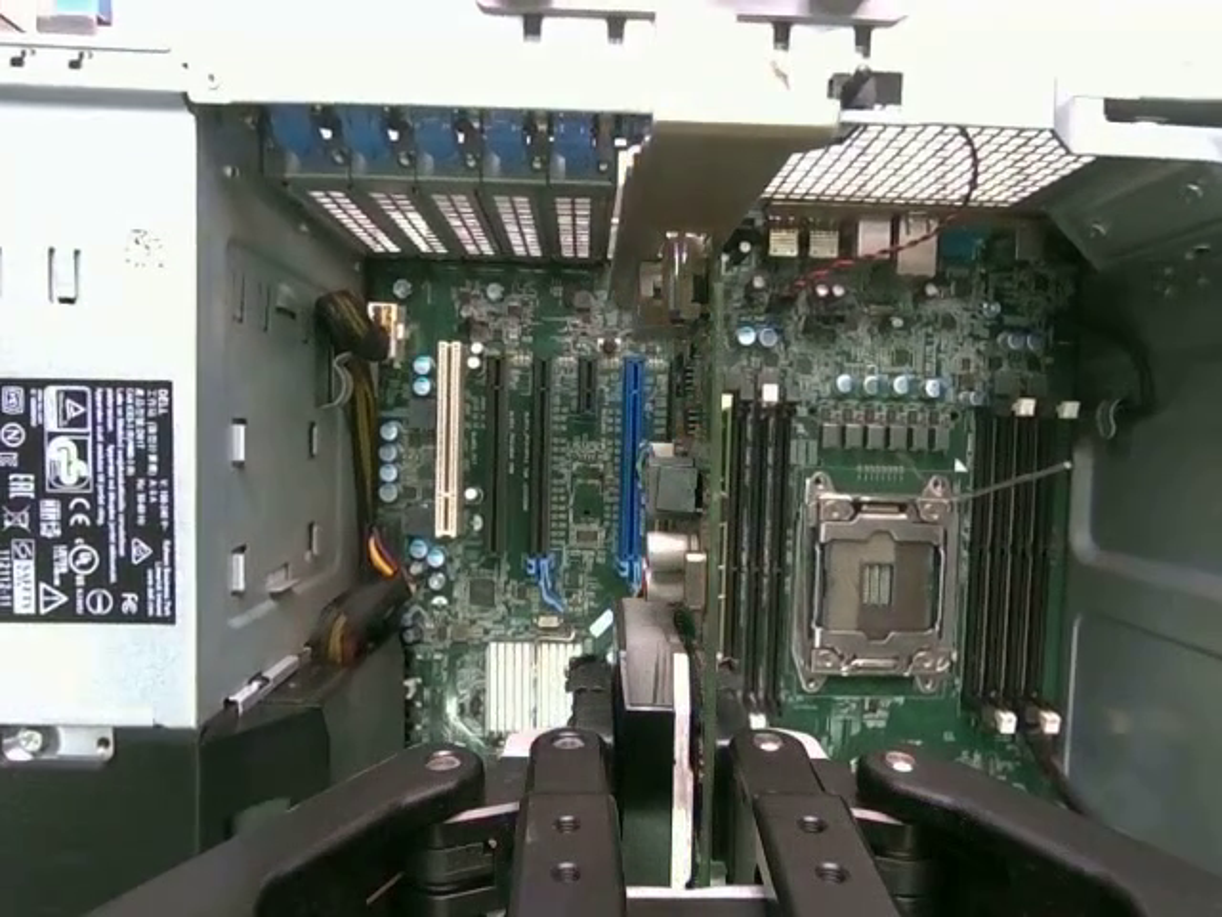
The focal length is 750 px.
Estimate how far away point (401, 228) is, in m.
0.288
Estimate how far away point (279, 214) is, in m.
0.245
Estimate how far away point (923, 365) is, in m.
0.346
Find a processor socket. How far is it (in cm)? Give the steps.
Position in the image: (875, 602)
Edges: (874, 674), (877, 494)
Size in pixels = √((877 − 874)² + (674 − 494)²) = 180 px
Physical size ≈ 8.3 cm
Distance = focal length × physical size / size in pixels = 750 × 8.3 / 180 = 34.6 cm
